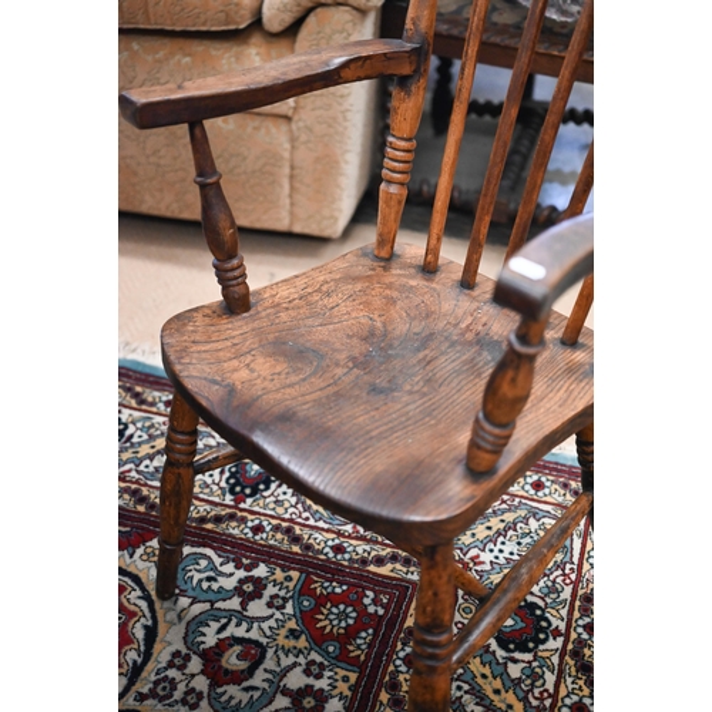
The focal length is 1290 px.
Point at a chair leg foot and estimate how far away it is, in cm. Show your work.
Pixel: (175, 493)
Opposite edges: (165, 600), (184, 400)
Apparent span = √((184 − 165)² + (600 − 400)²) = 201 px
Actual span ≈ 25.4 cm
Distance = focal length × actual span / apparent span = 1290 × 25.4 / 201 = 163.0 cm
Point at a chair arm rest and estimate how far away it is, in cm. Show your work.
Pixel: (267, 83)
Opposite edges: (124, 114), (420, 49)
Apparent span = √((420 − 124)² + (114 − 49)²) = 303 px
Actual span ≈ 34.0 cm
Distance = focal length × actual span / apparent span = 1290 × 34.0 / 303 = 144.8 cm
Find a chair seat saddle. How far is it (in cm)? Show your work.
Pixel: (375, 386)
Opposite edges: (165, 352), (584, 420)
Apparent span = √((584 − 165)² + (420 − 352)²) = 424 px
Actual span ≈ 48.0 cm
Distance = focal length × actual span / apparent span = 1290 × 48.0 / 424 = 146.0 cm
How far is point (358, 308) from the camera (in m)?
1.582
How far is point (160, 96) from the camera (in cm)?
138.4
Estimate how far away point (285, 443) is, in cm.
136.4
